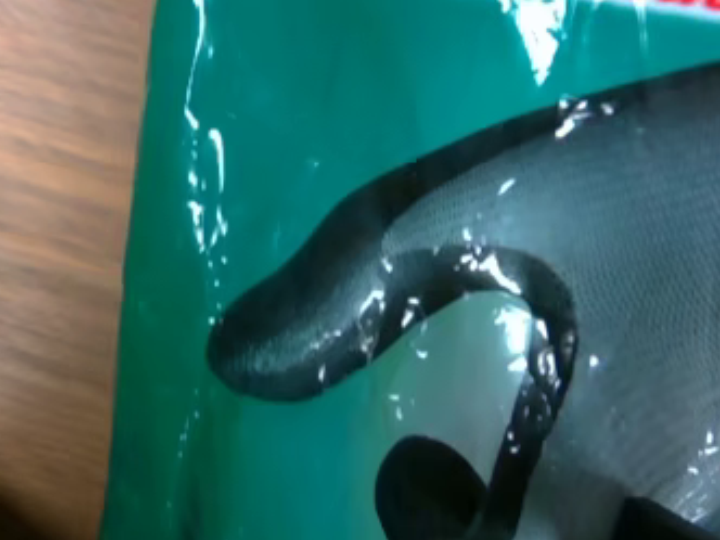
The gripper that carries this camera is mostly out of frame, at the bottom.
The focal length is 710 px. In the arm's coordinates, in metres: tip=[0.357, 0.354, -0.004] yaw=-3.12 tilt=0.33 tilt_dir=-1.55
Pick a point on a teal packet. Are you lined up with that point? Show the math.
Teal packet: pixel (549, 272)
Going straight down, the gripper lands at: (269, 525)
Gap right in the image ≈ 0.037 m
Gap up in the image ≈ 0.035 m
Image right, in the arm's axes = (cos(yaw), sin(yaw)) = (cos(-3.12), sin(-3.12)) = (-1.000, -0.022)
Image up, in the arm's axes = (-sin(yaw), cos(yaw)) = (0.022, -1.000)
Move = gap right × image right + gap up × image up = 0.037 × (-1.000, -0.022) + 0.035 × (0.022, -1.000) = (-0.036, -0.036) m
New position = tip + move = (0.357, 0.354) + (-0.036, -0.036) = (0.321, 0.318) m
Length of the move = √((-0.036)² + (-0.036)²) = 0.051 m
Lined up (within 0.02 m)? 0.051 ≥ 0.02, so no
